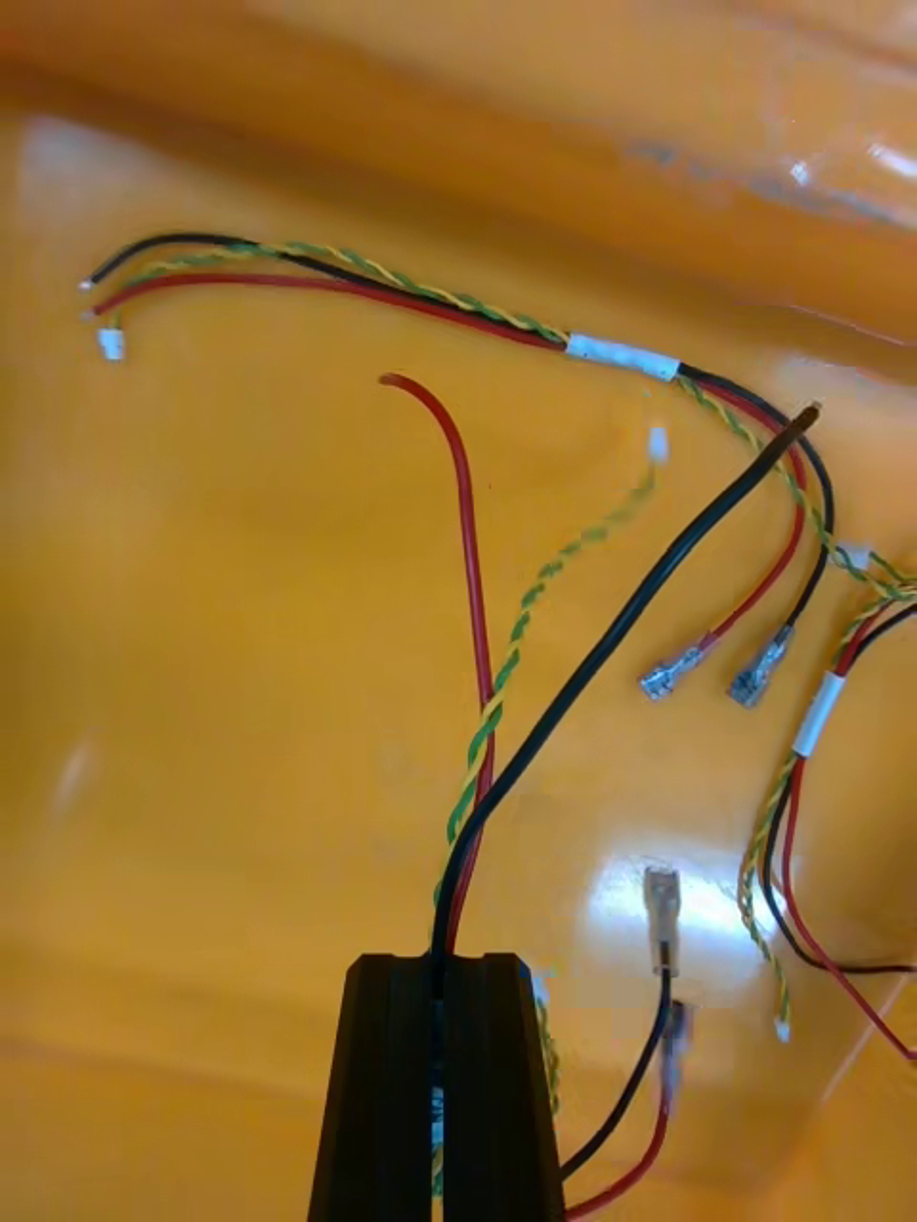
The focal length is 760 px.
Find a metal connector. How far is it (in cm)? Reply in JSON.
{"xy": [749, 684], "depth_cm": 18.4}
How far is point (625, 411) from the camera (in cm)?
16.5
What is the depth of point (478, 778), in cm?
18.8
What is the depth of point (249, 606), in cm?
18.2
